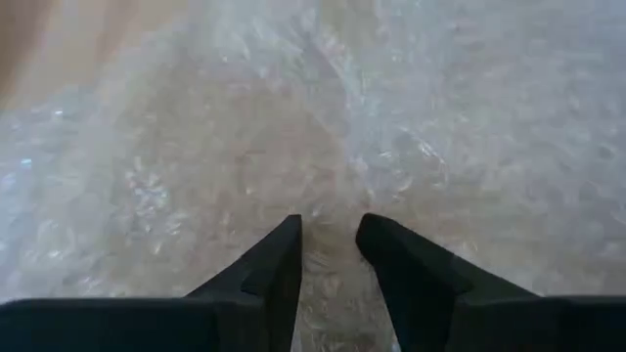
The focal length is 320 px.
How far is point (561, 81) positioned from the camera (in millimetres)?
92

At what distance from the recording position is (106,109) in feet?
0.334

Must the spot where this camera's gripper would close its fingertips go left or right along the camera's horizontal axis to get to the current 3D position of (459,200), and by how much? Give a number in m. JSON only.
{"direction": "right", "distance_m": 0.029}

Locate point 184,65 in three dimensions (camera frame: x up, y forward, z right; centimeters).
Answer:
(3.8, 10.6, -4.3)

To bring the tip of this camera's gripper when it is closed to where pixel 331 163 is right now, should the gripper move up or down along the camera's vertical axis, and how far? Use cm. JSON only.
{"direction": "up", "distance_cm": 2.2}

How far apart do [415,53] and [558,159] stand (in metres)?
0.050

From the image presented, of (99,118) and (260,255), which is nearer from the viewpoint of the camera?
(260,255)

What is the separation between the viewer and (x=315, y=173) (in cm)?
9.4

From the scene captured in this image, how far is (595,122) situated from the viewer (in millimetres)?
88

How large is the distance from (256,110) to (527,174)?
0.080 m

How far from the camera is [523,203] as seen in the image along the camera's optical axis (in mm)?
84

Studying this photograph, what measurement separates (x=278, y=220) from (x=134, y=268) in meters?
0.043

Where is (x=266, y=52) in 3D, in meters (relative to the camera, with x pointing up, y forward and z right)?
(0.040, 0.101, -0.015)

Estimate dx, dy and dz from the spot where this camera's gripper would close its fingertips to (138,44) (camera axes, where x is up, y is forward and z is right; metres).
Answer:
(0.066, 0.004, -0.074)

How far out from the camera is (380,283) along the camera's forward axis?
0.281 ft

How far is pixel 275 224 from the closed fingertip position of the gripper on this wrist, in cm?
2.8

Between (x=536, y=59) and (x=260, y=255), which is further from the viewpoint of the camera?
(x=536, y=59)

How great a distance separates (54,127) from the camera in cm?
10.1

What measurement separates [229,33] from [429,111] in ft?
0.227

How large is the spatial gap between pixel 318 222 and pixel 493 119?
0.058 m

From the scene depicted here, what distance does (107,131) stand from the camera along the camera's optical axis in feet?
0.328

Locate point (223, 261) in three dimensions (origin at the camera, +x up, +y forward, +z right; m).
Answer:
(-0.024, 0.090, -0.025)

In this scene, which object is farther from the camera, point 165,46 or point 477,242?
point 165,46

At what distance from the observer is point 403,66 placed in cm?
9.8

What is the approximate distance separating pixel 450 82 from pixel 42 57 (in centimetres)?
14.3
